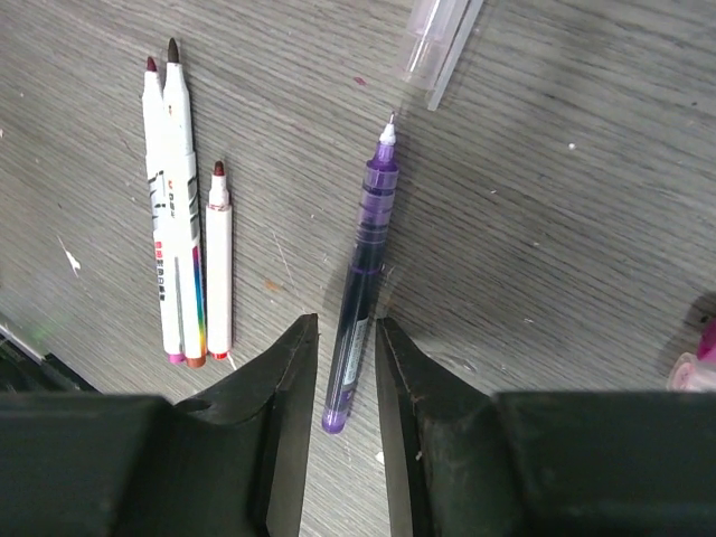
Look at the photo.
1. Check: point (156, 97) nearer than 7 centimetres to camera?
Nope.
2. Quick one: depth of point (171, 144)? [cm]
15.2 centimetres.
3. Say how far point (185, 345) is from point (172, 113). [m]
0.100 metres.
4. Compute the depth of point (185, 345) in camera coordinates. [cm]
19.6 centimetres.
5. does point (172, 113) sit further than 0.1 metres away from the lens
Yep.
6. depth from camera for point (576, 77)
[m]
0.096 metres.
